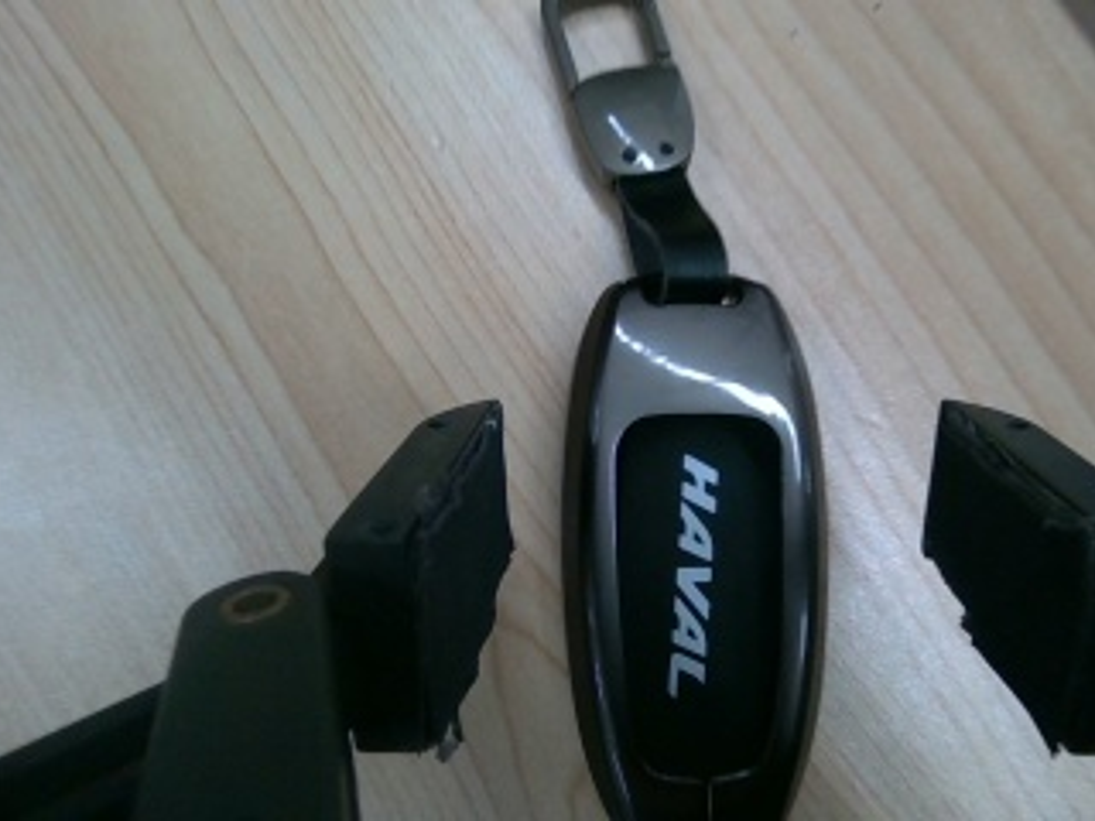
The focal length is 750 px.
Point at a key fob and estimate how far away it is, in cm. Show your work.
Location: (696, 477)
Endpoints: (566, 547), (822, 547)
Apparent size = 822 - 566 = 256 px
Real size: about 3.9 cm
Depth = focal length * real size / apparent size = 750 * 3.9 / 256 = 11.4 cm
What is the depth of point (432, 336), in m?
0.131
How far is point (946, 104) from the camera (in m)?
0.145
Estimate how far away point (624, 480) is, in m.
0.113
